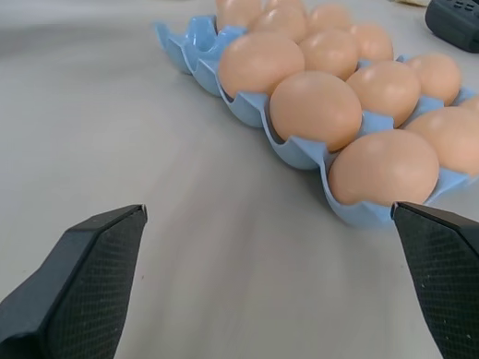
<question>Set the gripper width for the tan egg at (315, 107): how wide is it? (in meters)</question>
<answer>I'd estimate 0.046 meters.</answer>
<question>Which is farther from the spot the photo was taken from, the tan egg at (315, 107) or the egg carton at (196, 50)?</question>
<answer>The egg carton, it's more distant.</answer>
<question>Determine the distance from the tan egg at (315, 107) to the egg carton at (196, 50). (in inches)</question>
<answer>They're about 4.8 inches apart.</answer>
